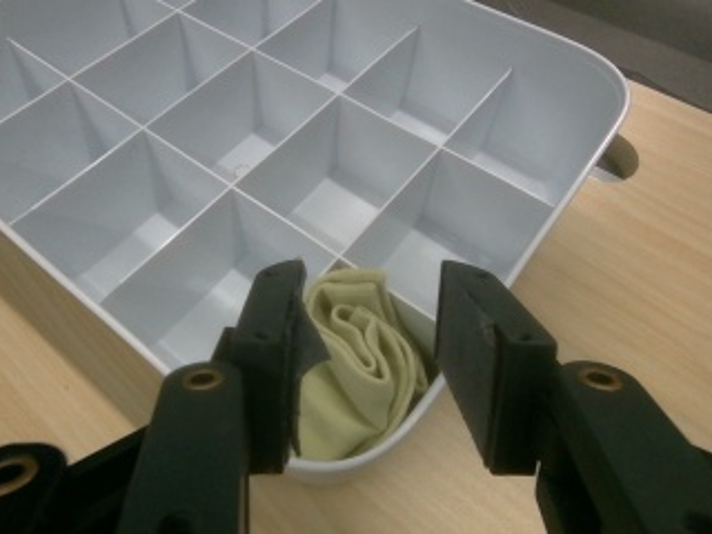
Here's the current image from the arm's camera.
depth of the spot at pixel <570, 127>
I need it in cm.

Maybe 25 cm.

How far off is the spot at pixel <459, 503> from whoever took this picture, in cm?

The depth is 21 cm.

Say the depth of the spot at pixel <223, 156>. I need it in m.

I'd say 0.29 m.

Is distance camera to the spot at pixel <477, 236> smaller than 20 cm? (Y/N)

N.

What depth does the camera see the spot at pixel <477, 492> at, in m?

The spot at pixel <477, 492> sits about 0.21 m away.

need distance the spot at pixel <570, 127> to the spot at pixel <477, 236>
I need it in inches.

Roughly 3 in.

